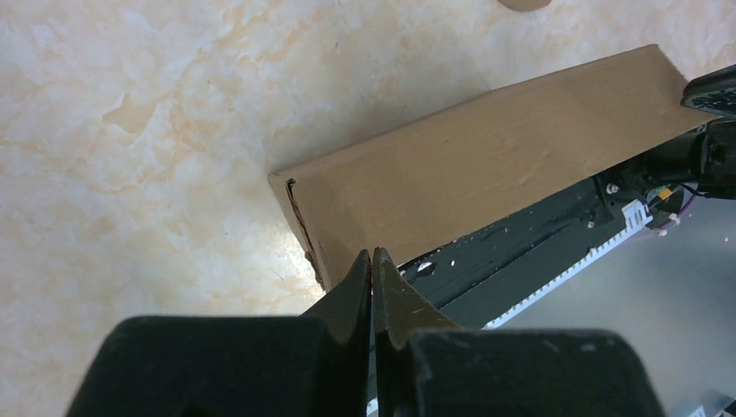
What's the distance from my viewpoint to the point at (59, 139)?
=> Approximately 11.8 inches.
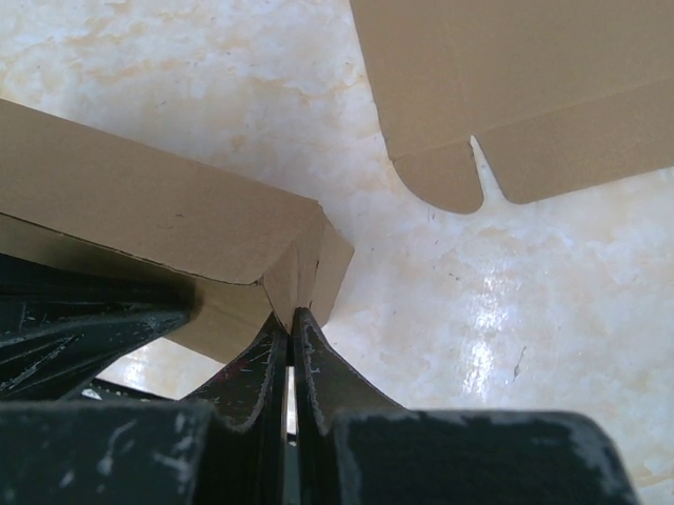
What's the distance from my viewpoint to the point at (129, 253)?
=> Approximately 4.7 inches.
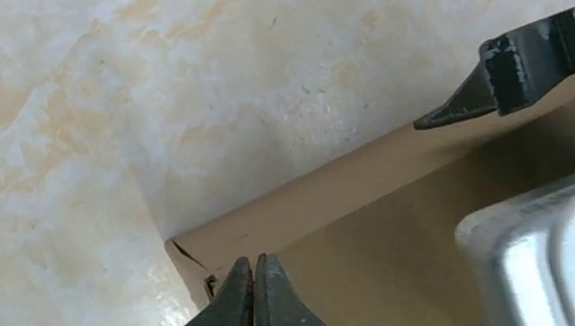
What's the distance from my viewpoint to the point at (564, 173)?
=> Approximately 9.3 inches.
